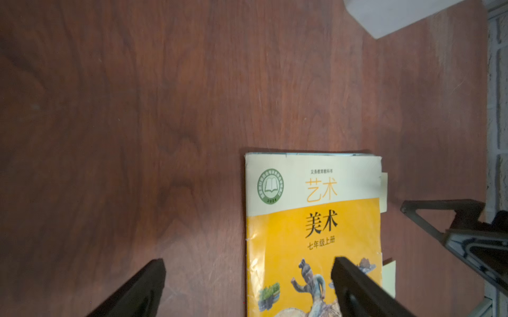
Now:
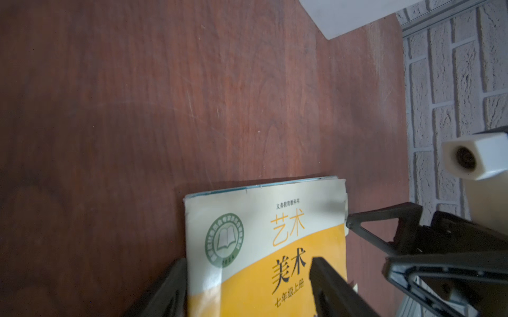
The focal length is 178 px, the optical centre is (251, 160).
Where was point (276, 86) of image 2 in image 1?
[321, 84]
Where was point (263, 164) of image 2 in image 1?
[308, 144]
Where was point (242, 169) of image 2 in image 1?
[291, 145]
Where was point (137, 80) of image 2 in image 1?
[232, 84]
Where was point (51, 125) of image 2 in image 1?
[195, 109]
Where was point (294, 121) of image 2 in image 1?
[336, 112]
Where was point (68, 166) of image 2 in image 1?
[201, 130]
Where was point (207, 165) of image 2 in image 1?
[268, 139]
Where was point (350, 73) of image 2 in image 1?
[402, 68]
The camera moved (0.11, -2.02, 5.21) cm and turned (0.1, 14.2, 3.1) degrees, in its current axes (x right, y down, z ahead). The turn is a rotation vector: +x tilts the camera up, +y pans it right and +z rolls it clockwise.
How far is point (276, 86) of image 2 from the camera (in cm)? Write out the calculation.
Match in image 1: (321, 84)
Lens distortion: small, but non-square pixels can throw off triangulation
Depth by eye ≈ 15.2 cm
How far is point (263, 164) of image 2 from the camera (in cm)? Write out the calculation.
Match in image 1: (308, 144)
Lens distortion: small
Without the rotation = (308, 144) rotated by (-0.1, -14.2, -3.1) degrees = (261, 143)
Disparity in y = 143 − 164 = -21 px
Pixels from centre = 143 − 160 = -17 px
Depth = (focal length × move down − pixels from centre × move ahead) / disparity = (178 × (-2.02) − (-17) × 5.21) / (-21) = (-359.56 − (-88.57)) / (-21) = -270.99 / (-21) = 12.9 cm
